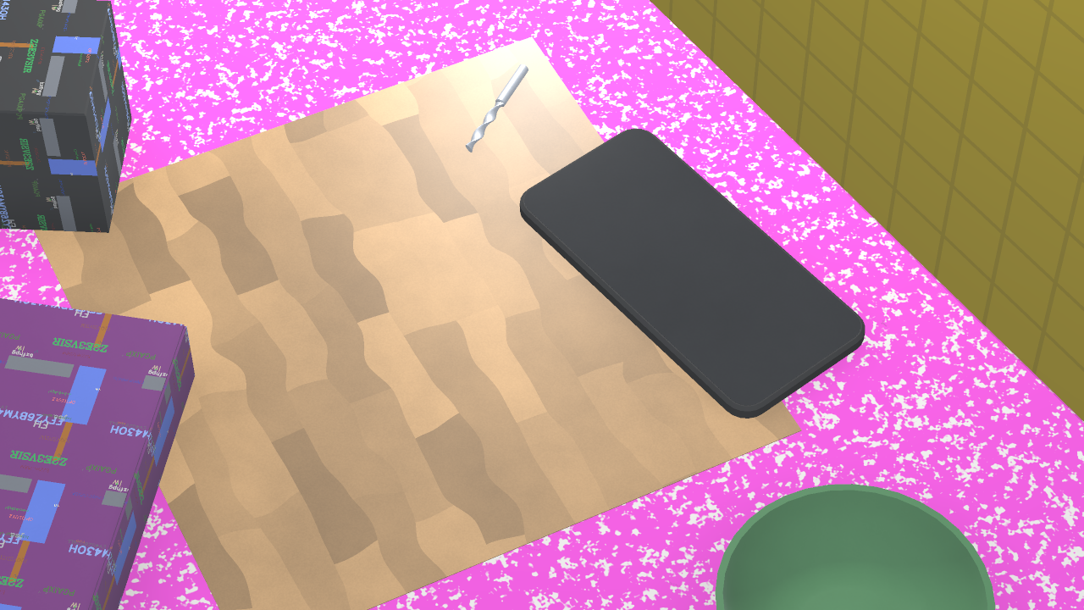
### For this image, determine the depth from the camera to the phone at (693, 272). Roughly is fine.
115 cm

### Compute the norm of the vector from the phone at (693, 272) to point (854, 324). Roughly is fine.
7 cm

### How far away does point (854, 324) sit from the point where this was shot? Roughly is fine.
114 cm

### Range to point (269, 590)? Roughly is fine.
106 cm

